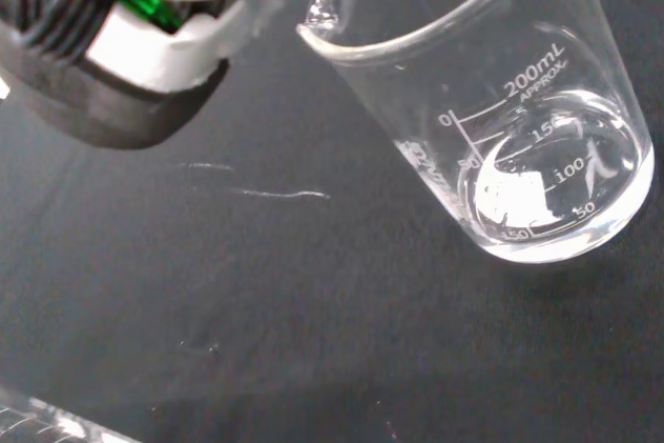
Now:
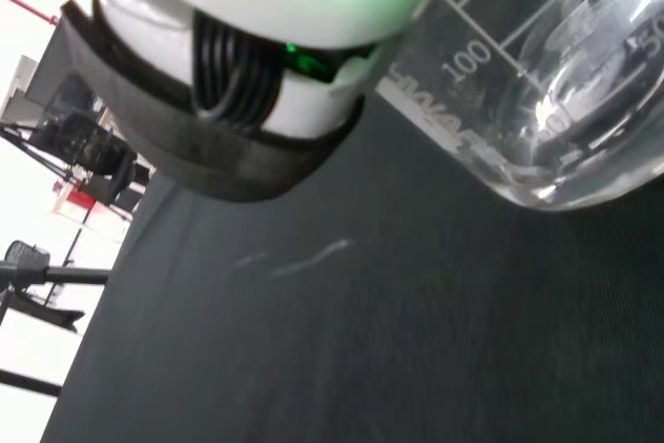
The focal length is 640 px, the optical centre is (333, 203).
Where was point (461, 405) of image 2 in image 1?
[408, 348]
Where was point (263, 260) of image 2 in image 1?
[226, 174]
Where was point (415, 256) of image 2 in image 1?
[386, 231]
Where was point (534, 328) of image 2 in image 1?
[471, 315]
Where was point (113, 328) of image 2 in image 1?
[16, 168]
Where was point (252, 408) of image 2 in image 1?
[211, 298]
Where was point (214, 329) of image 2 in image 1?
[164, 217]
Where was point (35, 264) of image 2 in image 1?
out of view
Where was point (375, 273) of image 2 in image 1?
[347, 230]
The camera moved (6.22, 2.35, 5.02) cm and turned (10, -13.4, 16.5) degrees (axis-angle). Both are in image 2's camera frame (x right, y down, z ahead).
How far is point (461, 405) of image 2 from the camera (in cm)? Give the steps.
In image 1: (408, 348)
Lens distortion: small
Without the rotation = (408, 348) rotated by (-10, 13.4, -16.5) degrees = (636, 430)
Disparity in x = 636 − 461 = 175 px
Pixels from centre = 636 − 333 = 303 px
Depth = (focal length × move right − pixels from centre × move ahead) ÷ disparity = (640 × 6.22 − 303 × 5.02) ÷ 175 = (3980.8 − 1521.06) ÷ 175 = 2459.74 ÷ 175 = 14.1 cm
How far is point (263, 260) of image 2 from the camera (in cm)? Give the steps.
In image 1: (226, 174)
Lens distortion: small
Without the rotation = (226, 174) rotated by (-10, 13.4, -16.5) degrees = (387, 295)
Disparity in x = 387 − 263 = 124 px
Pixels from centre = 387 − 333 = 54 px
Depth = (focal length × move right − pixels from centre × move ahead) ÷ disparity = (640 × 6.22 − 54 × 5.02) ÷ 124 = (3980.8 − 271.08) ÷ 124 = 3709.72 ÷ 124 = 29.9 cm
